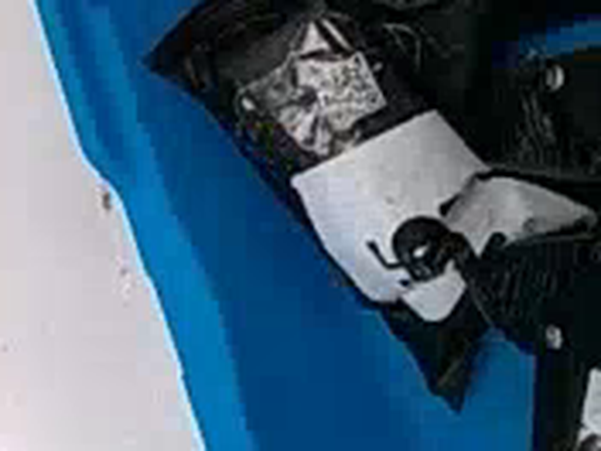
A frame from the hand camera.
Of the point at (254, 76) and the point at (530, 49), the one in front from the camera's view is the point at (254, 76).
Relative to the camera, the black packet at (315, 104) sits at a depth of 6.8 inches.
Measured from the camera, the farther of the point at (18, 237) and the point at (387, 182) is the point at (18, 237).
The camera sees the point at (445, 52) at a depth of 7.1 inches.
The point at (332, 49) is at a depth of 6.7 inches.
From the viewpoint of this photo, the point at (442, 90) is 7.1 inches away.
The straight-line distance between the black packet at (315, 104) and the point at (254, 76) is 0.6 inches.
